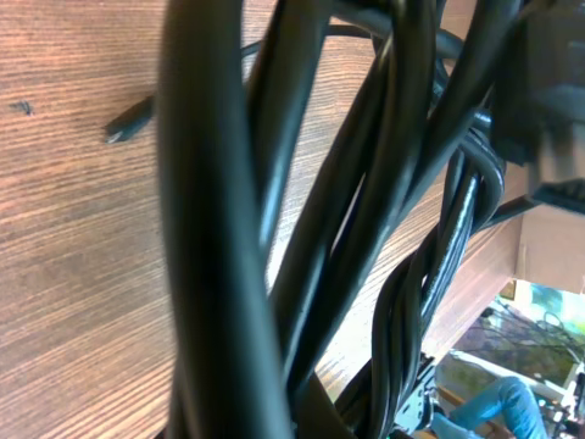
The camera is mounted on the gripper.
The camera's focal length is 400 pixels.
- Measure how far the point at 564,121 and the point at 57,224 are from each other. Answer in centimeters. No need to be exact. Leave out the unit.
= 21
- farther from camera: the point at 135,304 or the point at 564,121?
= point at 135,304
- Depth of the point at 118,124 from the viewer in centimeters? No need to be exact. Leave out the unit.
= 20
